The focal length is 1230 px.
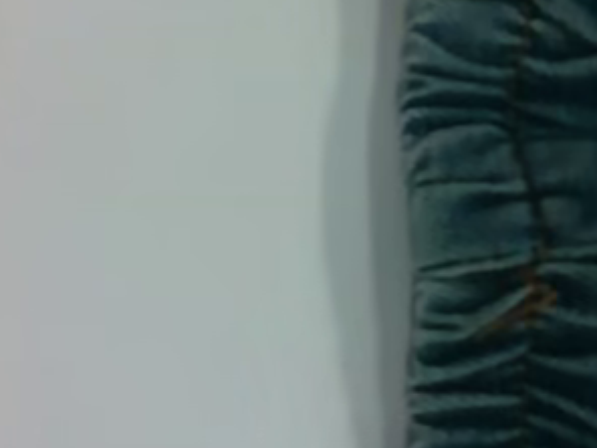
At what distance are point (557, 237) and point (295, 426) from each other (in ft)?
0.173

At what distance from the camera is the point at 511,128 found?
0.204 meters

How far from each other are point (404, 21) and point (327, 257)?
4.2 centimetres

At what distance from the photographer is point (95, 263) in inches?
6.91

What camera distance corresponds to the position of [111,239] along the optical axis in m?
0.177

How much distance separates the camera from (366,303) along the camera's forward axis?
0.193m

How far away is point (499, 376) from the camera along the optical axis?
0.636 ft

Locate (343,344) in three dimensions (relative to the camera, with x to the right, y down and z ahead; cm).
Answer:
(0.7, 1.9, 19.0)

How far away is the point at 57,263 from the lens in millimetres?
173

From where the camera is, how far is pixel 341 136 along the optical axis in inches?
7.67

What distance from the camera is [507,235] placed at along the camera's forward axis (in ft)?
0.645

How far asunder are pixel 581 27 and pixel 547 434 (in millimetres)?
69

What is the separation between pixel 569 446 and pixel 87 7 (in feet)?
0.330

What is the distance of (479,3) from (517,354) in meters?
0.059

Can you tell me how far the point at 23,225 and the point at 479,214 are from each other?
0.235 feet

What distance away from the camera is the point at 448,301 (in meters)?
0.194

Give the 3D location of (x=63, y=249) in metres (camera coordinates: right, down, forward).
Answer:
(-0.033, 0.004, 0.174)

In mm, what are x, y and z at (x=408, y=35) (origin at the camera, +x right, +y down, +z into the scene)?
(18, -31, 202)
